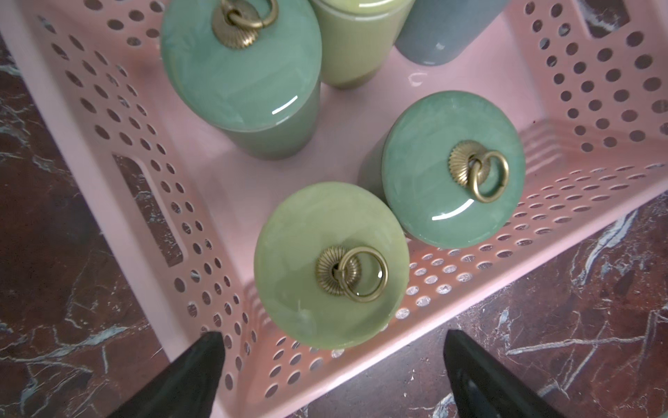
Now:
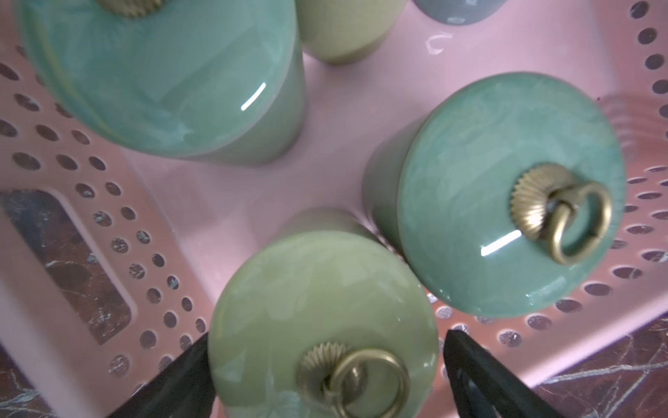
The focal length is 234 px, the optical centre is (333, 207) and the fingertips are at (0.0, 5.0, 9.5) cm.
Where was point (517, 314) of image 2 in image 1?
[462, 244]
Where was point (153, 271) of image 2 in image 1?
[195, 232]
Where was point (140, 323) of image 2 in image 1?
[189, 263]
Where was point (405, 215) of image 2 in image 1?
[386, 173]
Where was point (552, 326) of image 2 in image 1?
[493, 265]
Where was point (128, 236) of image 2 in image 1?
[180, 203]
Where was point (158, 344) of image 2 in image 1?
[200, 282]
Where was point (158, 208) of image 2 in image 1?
[197, 189]
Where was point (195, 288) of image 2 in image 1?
[222, 254]
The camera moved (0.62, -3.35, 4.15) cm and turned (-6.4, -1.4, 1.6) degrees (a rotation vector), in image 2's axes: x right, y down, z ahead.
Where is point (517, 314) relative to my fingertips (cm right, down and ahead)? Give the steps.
Same point in image 1: (462, 244)
Lens distortion: small
With the camera's turn undone = (462, 244) rotated by (6.4, 1.4, -1.6) degrees = (469, 214)
Shift in y = 214 - 314 = -100 px
Pixels from centre = 214 - 207 = 7 px
Depth = (focal length * move down - pixels from centre * move ahead) / shift = (234 * (-3.35) - 7 * 4.15) / (-100) = (-783.9 - 29.05) / (-100) = -812.95 / (-100) = 8.1 cm
Right of the camera ~ 6.4 cm
Down from the camera ~ 3.5 cm
From the fingertips = (right, down, depth) - fingertips = (6.4, 3.5, 8.1) - (0.0, 5.0, 9.5) = (6.4, -1.5, -1.4) cm
If I closed now, would that point be between the fingertips? no
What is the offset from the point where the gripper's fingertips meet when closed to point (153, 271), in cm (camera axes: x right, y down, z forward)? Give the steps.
Same point in image 1: (195, 232)
Lens distortion: small
With the camera's turn undone = (195, 232) rotated by (6.4, 1.4, -1.6) degrees = (204, 209)
Shift in y = 209 - 271 = -62 px
Pixels from centre = 209 - 207 = 2 px
Depth = (focal length * move down - pixels from centre * move ahead) / shift = (234 * (-3.35) - 2 * 4.15) / (-62) = (-783.9 - 8.3) / (-62) = -792.2 / (-62) = 12.8 cm
Right of the camera ~ -9.9 cm
Down from the camera ~ 3.3 cm
From the fingertips = (right, down, depth) - fingertips = (-9.9, 3.3, 12.8) - (0.0, 5.0, 9.5) = (-9.9, -1.7, 3.3) cm
If I closed now, would that point be between the fingertips? no
